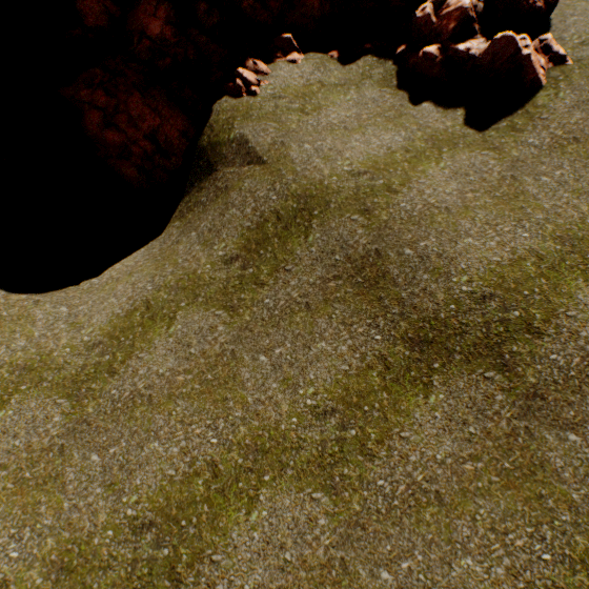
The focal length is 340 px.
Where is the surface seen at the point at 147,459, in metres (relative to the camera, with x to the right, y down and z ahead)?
(-2.23, 2.49, 5.07)

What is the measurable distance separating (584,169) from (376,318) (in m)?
4.72

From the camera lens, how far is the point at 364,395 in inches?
202

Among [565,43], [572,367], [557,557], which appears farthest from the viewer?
[565,43]

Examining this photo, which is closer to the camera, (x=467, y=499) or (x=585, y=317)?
(x=467, y=499)

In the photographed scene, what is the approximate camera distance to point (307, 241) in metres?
6.23

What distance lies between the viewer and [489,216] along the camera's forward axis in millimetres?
5880

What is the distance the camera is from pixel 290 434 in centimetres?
506

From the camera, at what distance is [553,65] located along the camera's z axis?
7288mm

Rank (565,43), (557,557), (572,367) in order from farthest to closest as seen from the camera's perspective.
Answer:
(565,43)
(572,367)
(557,557)

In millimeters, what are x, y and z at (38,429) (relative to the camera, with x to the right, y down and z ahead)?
(-4143, 2176, 5385)

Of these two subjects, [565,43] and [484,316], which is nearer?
[484,316]

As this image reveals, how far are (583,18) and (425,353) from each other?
8.87 metres

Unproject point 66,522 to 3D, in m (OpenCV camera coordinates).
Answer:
(-3.26, 3.24, 4.77)

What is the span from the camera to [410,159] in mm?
6763

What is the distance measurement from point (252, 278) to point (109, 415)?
330 centimetres

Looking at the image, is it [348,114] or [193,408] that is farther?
[348,114]

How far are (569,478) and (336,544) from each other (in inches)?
121

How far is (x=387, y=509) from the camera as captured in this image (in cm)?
451

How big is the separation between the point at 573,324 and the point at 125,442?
695 cm

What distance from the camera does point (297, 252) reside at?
6.21 metres

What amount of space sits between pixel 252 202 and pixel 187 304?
7.87ft

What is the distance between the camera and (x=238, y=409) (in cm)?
529
